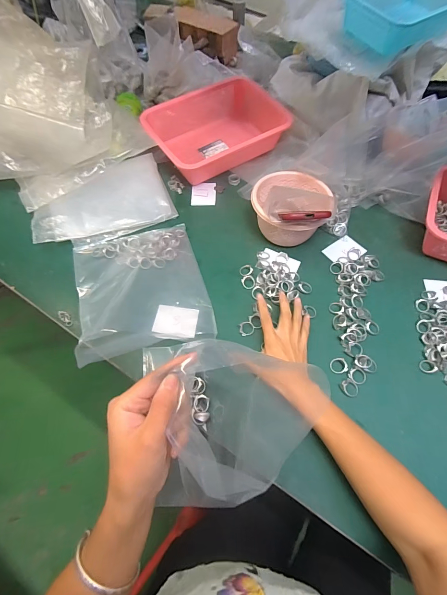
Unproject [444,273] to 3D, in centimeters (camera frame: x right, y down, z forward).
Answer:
(43.2, -4.8, 59.1)

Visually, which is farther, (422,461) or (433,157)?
(433,157)

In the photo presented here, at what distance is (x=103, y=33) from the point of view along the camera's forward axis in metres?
0.49

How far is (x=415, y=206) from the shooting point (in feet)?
2.14

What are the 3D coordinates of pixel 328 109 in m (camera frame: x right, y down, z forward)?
(0.244, -0.439, 0.705)

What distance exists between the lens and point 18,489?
1046mm

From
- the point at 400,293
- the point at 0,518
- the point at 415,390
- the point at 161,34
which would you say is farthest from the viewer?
the point at 0,518

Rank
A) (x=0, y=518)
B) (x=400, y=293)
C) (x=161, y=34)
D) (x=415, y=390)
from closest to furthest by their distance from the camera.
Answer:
(x=415, y=390)
(x=400, y=293)
(x=161, y=34)
(x=0, y=518)

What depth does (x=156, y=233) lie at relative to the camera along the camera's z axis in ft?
1.97

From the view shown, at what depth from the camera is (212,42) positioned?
95.6 centimetres

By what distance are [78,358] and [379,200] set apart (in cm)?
68.3

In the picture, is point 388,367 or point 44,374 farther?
point 44,374

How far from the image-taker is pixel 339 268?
57.7 cm

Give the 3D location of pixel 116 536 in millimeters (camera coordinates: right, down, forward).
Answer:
(-87, 196, 248)

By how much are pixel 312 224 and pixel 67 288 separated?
459mm

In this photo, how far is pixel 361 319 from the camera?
0.52 m

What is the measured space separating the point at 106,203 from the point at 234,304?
0.34 meters

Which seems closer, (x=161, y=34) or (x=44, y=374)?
(x=161, y=34)

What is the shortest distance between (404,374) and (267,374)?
0.23 meters

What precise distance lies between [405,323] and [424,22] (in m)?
0.67

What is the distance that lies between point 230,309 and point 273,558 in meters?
0.42

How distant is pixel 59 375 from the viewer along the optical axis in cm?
120.1

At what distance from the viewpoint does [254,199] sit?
22.09 inches
